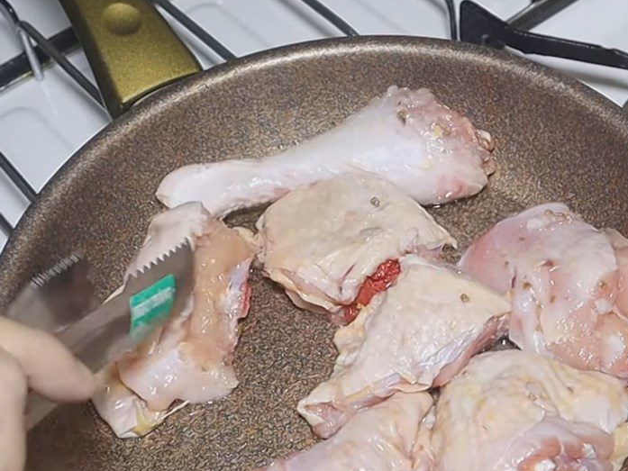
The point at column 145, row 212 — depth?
651 mm
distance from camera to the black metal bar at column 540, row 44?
661 mm
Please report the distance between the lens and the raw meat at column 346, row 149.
639 mm
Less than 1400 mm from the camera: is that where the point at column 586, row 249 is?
yes
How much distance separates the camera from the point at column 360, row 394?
588 mm
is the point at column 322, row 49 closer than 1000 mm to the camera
yes
